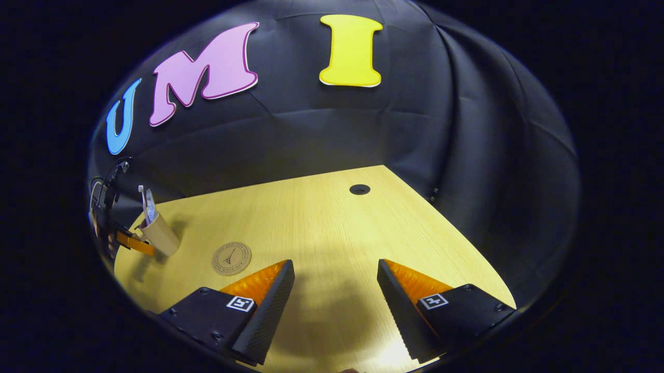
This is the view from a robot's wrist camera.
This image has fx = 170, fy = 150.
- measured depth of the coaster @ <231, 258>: 24.4 cm
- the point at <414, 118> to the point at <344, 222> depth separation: 10.6 cm
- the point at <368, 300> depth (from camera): 17.2 cm
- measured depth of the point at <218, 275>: 20.3 cm
